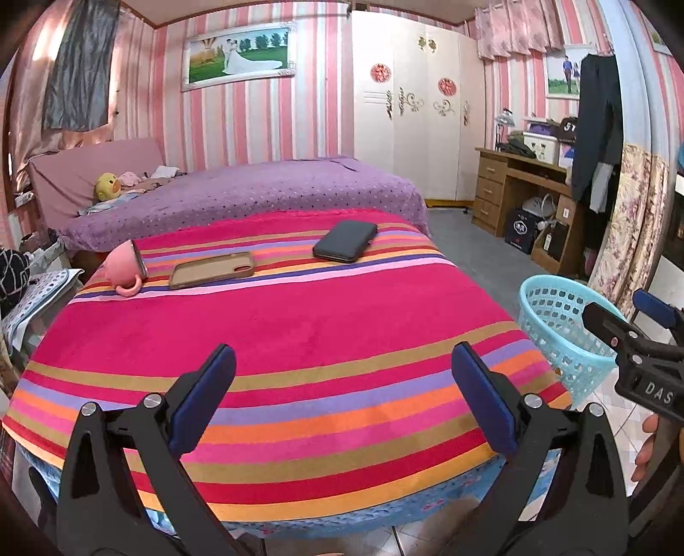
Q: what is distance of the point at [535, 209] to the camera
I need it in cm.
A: 168.1 cm
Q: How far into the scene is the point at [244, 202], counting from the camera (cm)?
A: 107.6 cm
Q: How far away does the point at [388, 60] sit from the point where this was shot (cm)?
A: 193.9 cm
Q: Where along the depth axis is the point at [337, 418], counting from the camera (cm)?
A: 19.3 cm
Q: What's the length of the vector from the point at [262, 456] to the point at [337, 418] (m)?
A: 0.069 m
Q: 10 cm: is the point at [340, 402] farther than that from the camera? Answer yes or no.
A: yes
